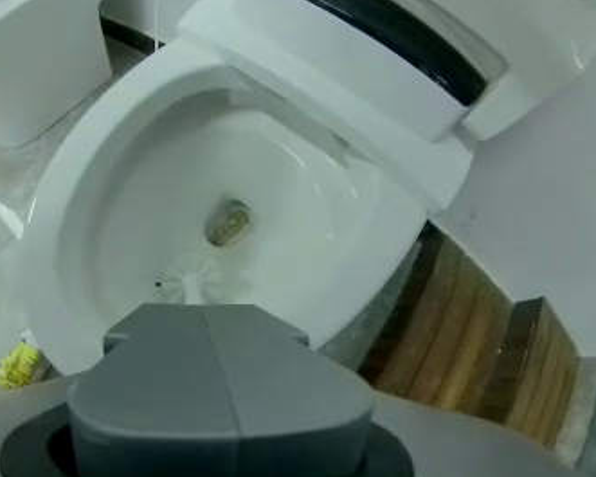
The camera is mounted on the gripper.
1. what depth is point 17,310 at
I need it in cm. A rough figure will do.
It's roughly 42cm from the lens.
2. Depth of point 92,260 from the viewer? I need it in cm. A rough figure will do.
It's roughly 25cm from the lens.
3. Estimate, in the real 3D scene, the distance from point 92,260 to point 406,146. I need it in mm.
That's roughly 381mm.
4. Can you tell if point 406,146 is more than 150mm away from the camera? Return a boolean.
True
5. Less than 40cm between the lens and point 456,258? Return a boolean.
False
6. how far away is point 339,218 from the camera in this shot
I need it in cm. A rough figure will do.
The camera is 39cm from point 339,218.
